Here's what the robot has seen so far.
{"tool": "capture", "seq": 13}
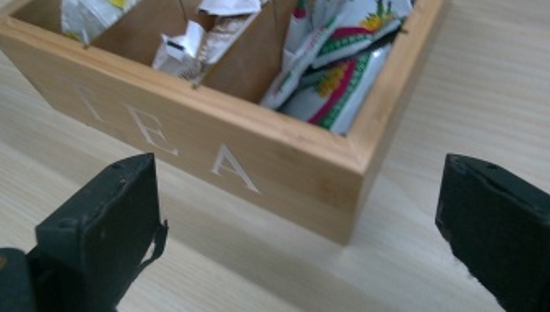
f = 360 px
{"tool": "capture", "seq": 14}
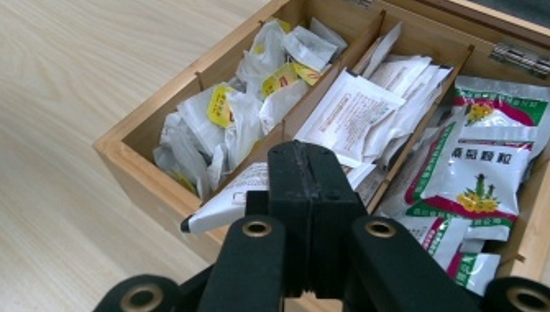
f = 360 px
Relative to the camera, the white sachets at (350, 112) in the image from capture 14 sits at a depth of 10 inches.
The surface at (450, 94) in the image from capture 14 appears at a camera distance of 11 inches.
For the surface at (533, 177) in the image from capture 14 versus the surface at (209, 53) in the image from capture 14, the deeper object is the surface at (209, 53) in the image from capture 14.
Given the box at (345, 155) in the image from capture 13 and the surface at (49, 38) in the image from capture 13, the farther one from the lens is the surface at (49, 38) in the image from capture 13.
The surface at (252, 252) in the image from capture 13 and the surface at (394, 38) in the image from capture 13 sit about 5 inches from each other.
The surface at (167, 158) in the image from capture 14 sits 9 inches from the camera.
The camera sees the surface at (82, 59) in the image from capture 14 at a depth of 14 inches.
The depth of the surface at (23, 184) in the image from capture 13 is 9 inches.
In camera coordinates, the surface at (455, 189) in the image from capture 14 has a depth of 9 inches.
